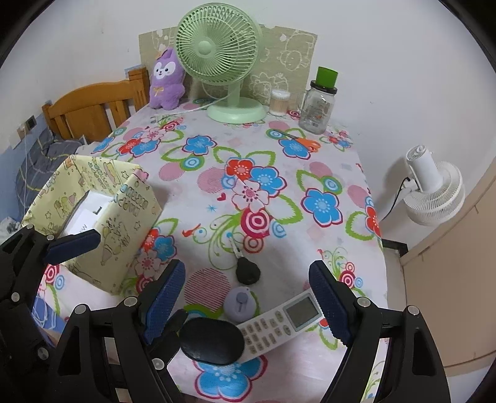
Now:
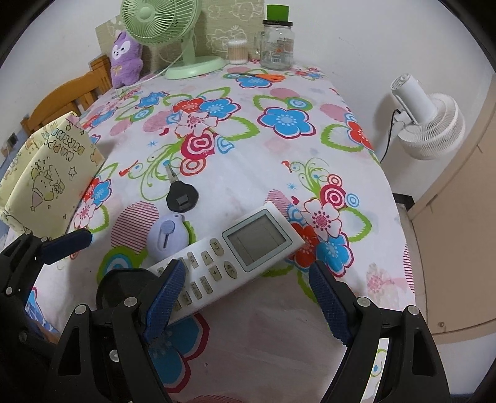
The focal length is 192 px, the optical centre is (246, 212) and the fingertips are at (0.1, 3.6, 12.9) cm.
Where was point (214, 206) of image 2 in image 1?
[272, 283]
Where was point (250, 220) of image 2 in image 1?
[300, 300]
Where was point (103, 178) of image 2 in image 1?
[163, 231]
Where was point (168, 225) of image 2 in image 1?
[242, 296]
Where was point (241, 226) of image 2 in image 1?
[294, 303]
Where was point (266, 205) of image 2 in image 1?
[309, 290]
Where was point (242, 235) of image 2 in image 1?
[294, 309]
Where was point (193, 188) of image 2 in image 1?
[256, 266]
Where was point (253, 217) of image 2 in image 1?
[301, 298]
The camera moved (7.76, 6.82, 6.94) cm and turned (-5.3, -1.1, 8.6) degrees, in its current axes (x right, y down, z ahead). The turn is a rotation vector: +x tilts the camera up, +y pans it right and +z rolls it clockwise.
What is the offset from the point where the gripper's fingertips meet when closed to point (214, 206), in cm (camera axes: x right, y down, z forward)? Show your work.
Same point in image 1: (272, 283)
Lens distortion: small
With the camera's turn undone = (272, 283) rotated by (5.3, 1.1, -8.6) degrees = (284, 259)
Shift in x = 284 - 214 = 70 px
Pixels from centre = 284 - 246 = 38 px
Depth = (focal length * move right - pixels from centre * move ahead) / shift = (192 * 7.76 - 38 * 6.94) / 70 = (1489.92 - 263.72) / 70 = 1226.2 / 70 = 17.5 cm
Right of the camera = (x - centre x) * depth / focal length = (214 - 246) * 17.5 / 192 = -2.9 cm
Down from the camera = (y - centre y) * depth / focal length = (206 - 212) * 17.5 / 192 = -0.5 cm
From the fingertips = (right, down, depth) - fingertips = (-2.9, -0.5, 17.5) - (0.1, 3.6, 12.9) = (-3.0, -4.1, 4.6) cm
Between the fingers? no
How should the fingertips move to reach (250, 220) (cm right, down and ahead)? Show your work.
Same point in image 1: (300, 300)
Lens distortion: too large to triangulate
Depth by eye: about 14.2 cm
Right of the camera = (x - centre x) * depth / focal length = (250 - 246) * 14.2 / 192 = 0.3 cm
Down from the camera = (y - centre y) * depth / focal length = (220 - 212) * 14.2 / 192 = 0.6 cm
From the fingertips = (right, down, depth) - fingertips = (0.3, 0.6, 14.2) - (0.1, 3.6, 12.9) = (0.2, -3.0, 1.3) cm
Between the fingers? no
